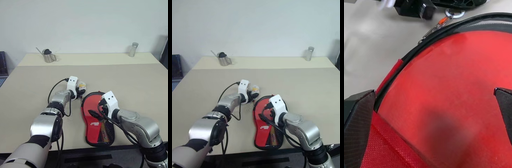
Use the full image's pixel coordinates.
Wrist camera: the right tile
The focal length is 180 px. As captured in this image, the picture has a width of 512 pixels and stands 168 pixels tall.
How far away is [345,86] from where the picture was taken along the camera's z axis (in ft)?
0.639

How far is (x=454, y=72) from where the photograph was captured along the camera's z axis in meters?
0.165

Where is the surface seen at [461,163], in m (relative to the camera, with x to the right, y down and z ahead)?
(0.022, 0.055, 0.128)

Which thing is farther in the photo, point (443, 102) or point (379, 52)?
point (379, 52)

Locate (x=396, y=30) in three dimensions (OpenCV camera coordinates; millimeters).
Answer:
(-39, -68, 227)

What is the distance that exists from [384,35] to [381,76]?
0.059 meters

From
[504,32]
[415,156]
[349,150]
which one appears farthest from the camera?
[504,32]

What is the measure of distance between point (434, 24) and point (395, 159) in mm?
164

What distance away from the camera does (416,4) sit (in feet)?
0.631

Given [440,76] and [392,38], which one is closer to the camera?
[440,76]

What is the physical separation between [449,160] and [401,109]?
53 millimetres

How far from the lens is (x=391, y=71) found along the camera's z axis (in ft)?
0.572

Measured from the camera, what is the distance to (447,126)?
141 millimetres

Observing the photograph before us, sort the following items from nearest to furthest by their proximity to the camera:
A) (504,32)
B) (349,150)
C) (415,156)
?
(349,150)
(415,156)
(504,32)

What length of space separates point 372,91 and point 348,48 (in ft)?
0.481

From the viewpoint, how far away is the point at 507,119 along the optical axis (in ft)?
0.310

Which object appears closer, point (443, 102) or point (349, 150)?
point (349, 150)

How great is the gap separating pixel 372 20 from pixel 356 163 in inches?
8.27

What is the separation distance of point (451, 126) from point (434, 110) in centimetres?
1.8

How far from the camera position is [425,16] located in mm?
186

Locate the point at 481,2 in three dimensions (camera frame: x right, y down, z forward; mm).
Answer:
(63, -97, 220)

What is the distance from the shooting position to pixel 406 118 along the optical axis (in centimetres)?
14.8

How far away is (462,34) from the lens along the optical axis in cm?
18.3
